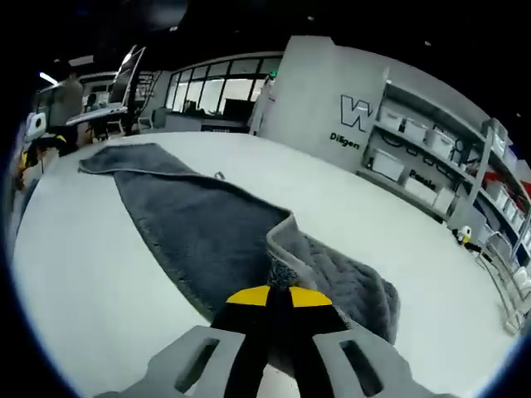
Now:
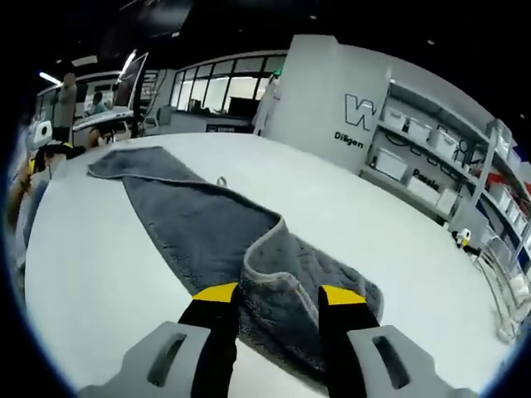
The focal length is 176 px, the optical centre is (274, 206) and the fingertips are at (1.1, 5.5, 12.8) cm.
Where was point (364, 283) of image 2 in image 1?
[381, 281]
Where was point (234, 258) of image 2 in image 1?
[239, 257]
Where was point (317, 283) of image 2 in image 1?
[332, 283]
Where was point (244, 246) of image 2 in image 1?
[251, 243]
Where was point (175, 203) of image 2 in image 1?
[169, 197]
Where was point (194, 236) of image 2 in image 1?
[191, 232]
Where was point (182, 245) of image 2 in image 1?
[178, 242]
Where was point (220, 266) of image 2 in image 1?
[221, 267]
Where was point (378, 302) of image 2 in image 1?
[395, 300]
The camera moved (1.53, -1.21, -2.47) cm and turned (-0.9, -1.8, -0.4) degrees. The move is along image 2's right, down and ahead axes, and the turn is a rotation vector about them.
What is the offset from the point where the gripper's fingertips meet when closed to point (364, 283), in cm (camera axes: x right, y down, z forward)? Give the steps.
In image 1: (381, 281)
Lens distortion: too large to triangulate
Estimated depth ~ 19.8 cm
Right of the camera ~ 12.1 cm
Down from the camera ~ 10.4 cm
From the fingertips = (right, down, depth) - fingertips = (12.1, 10.4, 19.8) - (1.1, 5.5, 12.8) = (11.0, 4.9, 7.0) cm
Between the fingers? no
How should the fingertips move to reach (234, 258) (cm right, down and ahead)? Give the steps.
In image 1: (239, 257)
Lens distortion: small
With the camera's turn undone = (239, 257) rotated by (0.9, 1.8, 0.4) degrees = (245, 254)
Disparity in x = 245 - 234 = 11 px
Pixels from centre = 245 - 274 = -29 px
Depth = (focal length * move right - pixels from centre * move ahead) / disparity = (176 * 1.53 - (-29) * (-2.47)) / 11 = (269.28 - 71.63) / 11 = 197.65 / 11 = 18.0 cm
Right of the camera ~ -4.3 cm
Down from the camera ~ 5.5 cm
From the fingertips = (right, down, depth) - fingertips = (-4.3, 5.5, 18.0) - (1.1, 5.5, 12.8) = (-5.4, 0.0, 5.2) cm
Between the fingers? no
